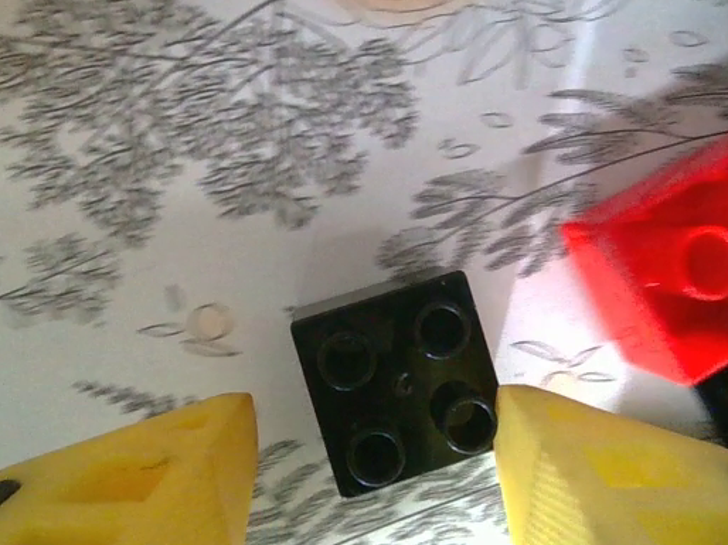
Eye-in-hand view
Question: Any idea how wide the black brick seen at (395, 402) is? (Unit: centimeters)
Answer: 3.1 centimeters

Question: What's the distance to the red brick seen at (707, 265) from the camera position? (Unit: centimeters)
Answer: 9.7 centimeters

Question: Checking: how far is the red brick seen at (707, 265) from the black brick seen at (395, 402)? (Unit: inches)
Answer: 2.4 inches

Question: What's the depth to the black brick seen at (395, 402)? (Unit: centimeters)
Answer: 9.3 centimeters

